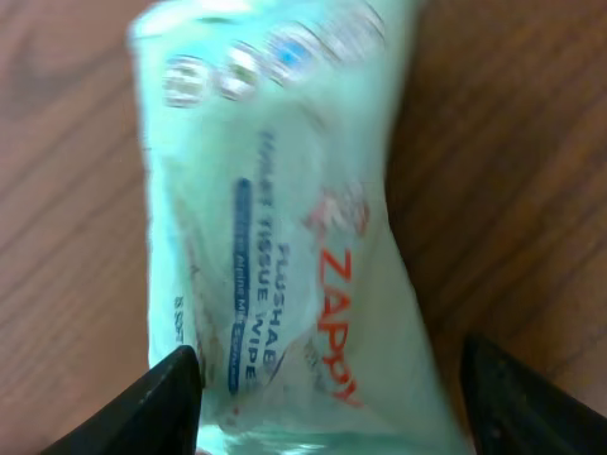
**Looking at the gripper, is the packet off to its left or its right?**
left

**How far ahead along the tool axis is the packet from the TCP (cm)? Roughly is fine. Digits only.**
3

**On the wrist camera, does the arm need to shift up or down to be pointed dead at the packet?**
up

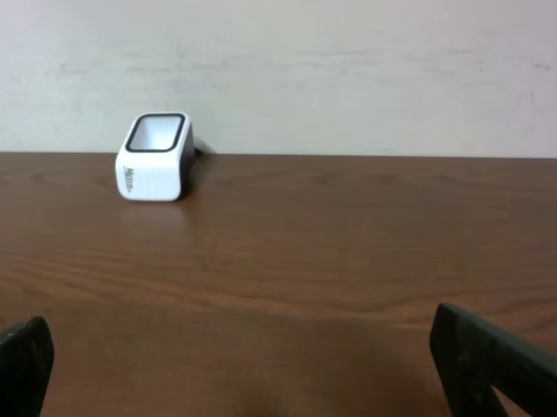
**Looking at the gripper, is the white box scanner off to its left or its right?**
left

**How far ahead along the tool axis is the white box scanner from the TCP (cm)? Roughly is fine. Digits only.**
38

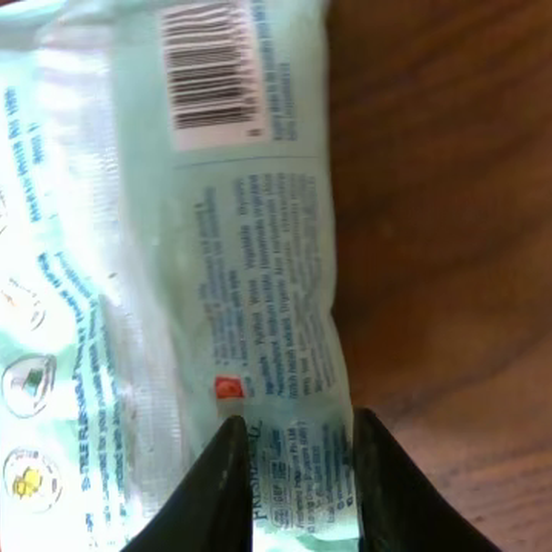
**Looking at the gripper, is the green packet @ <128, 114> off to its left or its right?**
left

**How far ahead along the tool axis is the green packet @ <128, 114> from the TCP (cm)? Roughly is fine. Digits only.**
2

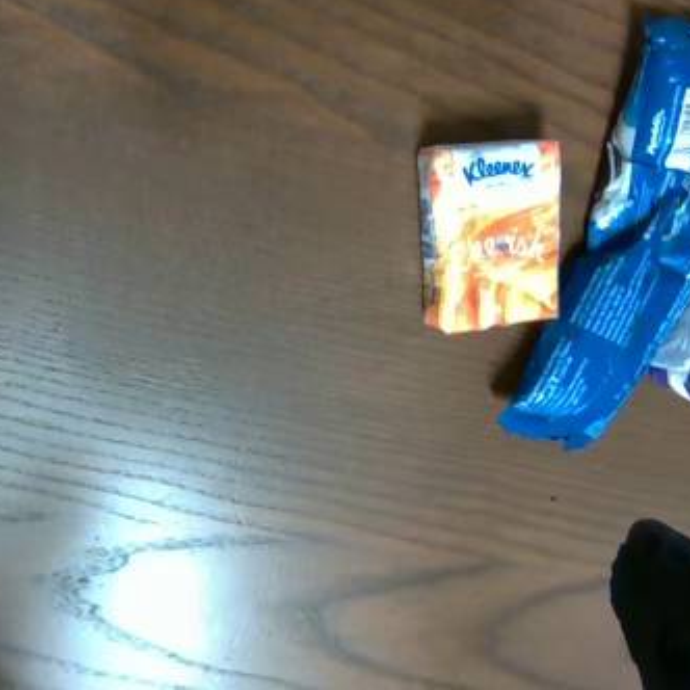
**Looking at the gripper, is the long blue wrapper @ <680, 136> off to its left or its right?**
right

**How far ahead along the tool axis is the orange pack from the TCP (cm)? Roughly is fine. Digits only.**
18

